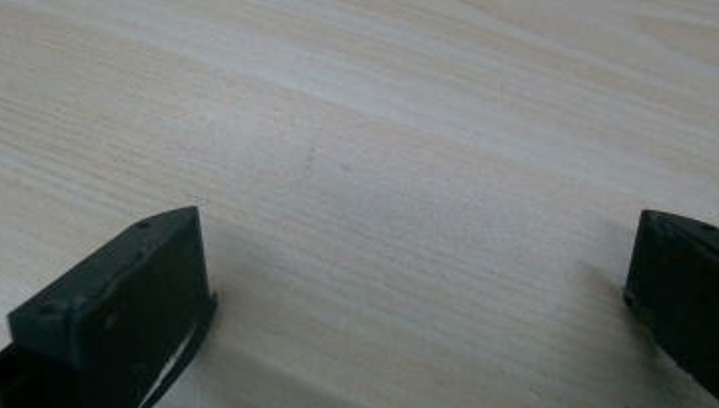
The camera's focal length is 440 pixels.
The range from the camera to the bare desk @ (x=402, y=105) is 12.3 centimeters.
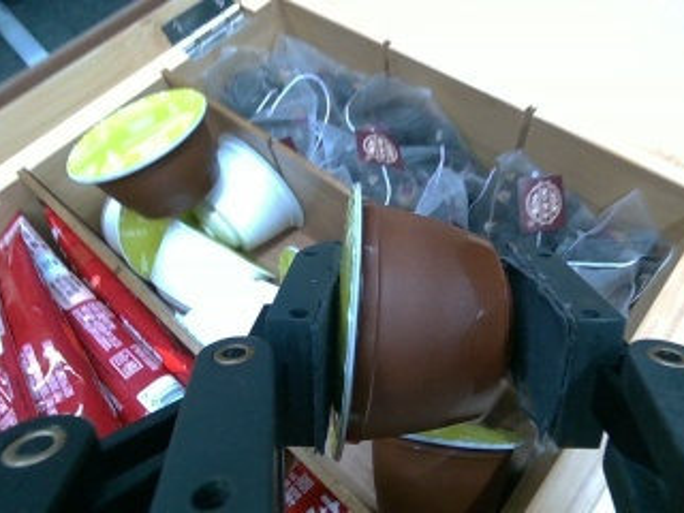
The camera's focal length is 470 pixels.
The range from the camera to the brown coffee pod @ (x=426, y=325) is 8.1 centimeters.
